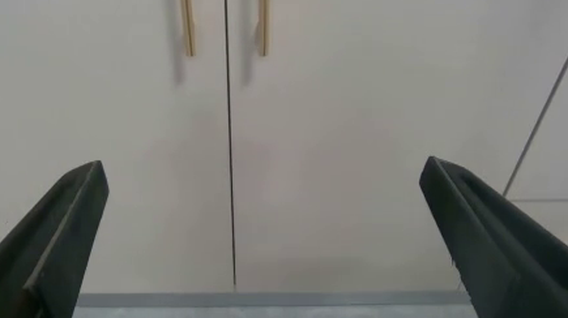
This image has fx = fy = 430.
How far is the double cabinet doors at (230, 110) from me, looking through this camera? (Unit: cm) Estimated at 53.6cm.
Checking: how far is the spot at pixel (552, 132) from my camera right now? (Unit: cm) Around 59.9cm.
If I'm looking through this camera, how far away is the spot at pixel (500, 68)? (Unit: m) The spot at pixel (500, 68) sits about 0.539m away.
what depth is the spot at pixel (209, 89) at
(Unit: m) I'd estimate 0.517m.
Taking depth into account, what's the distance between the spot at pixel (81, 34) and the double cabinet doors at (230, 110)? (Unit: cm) I get 19.2cm.
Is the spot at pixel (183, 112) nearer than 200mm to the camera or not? no
